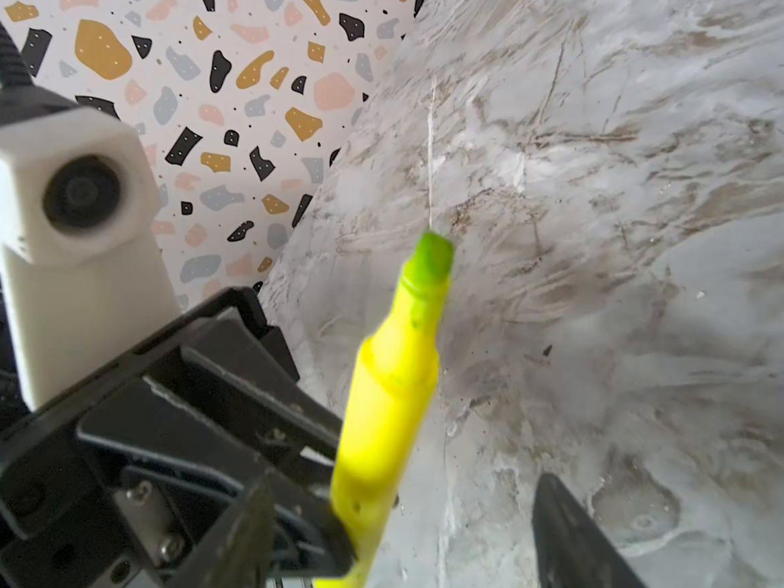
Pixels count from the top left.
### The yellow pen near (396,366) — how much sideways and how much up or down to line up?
Roughly 0.0 centimeters to the left and 3.4 centimeters up.

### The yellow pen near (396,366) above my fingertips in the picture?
Yes.

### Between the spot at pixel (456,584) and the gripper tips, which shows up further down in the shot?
The spot at pixel (456,584) is further down in the shot.

